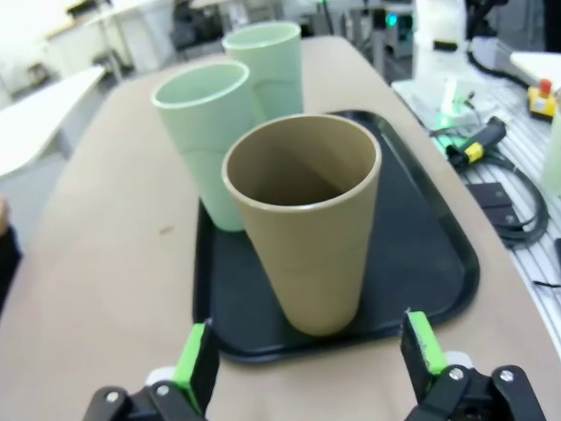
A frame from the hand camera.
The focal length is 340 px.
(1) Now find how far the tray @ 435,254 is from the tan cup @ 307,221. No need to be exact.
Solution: About 21cm.
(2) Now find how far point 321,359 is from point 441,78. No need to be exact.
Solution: About 65cm.
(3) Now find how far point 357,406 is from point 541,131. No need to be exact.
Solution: About 78cm.
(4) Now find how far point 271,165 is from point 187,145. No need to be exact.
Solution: About 10cm.
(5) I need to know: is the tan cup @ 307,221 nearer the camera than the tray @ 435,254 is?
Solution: Yes.
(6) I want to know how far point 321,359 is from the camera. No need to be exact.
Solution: About 26cm.
